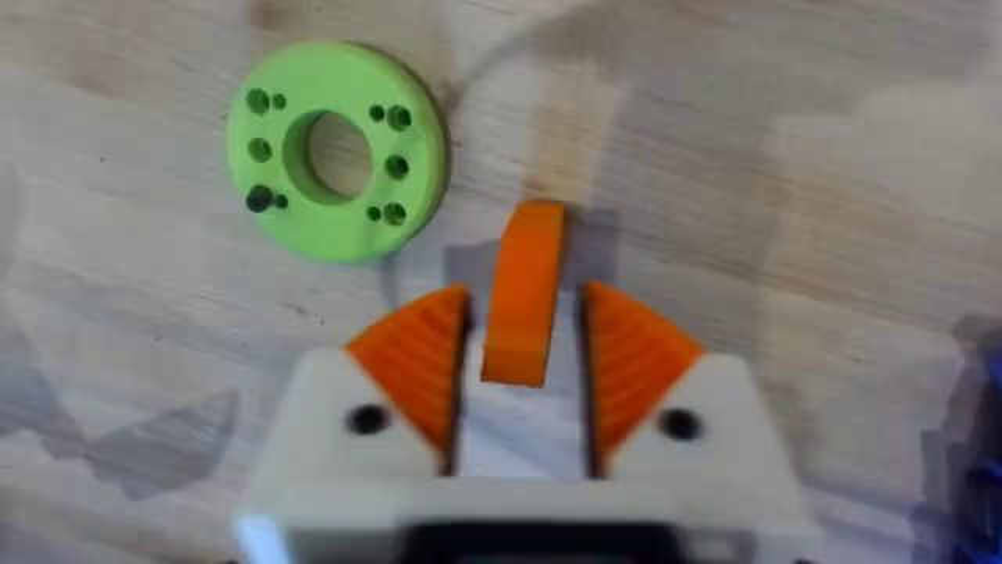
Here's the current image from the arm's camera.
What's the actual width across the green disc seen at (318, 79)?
9.0 centimeters
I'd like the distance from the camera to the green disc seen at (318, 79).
The depth is 22.3 centimeters.
